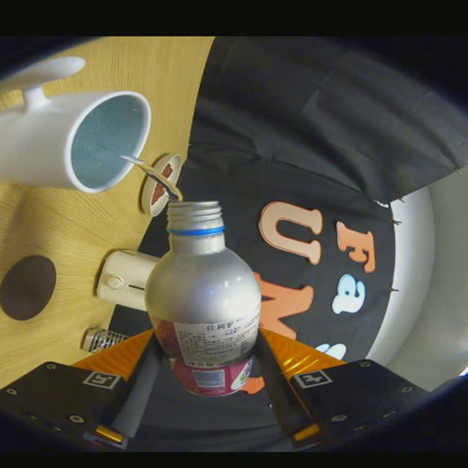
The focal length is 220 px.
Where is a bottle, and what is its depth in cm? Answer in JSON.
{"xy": [204, 296], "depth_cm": 9.7}
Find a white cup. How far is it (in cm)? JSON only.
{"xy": [52, 143], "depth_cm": 5.6}
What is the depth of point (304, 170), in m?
0.853
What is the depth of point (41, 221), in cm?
19.0
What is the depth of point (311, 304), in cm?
79.0
